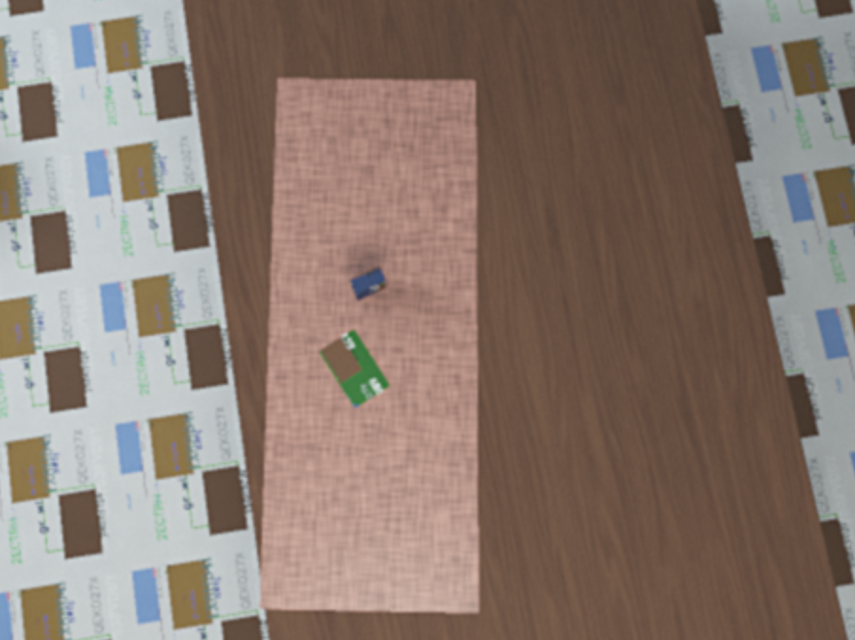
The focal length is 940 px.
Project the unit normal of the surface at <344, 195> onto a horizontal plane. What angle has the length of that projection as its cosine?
Approx. 90°.
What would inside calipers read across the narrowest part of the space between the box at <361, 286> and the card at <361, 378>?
Approx. 3.6 cm.
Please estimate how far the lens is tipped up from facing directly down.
Approx. 8°.
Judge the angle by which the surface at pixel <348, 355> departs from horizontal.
Approx. 0°.
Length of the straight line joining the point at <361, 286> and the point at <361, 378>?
Approx. 12.4 cm.
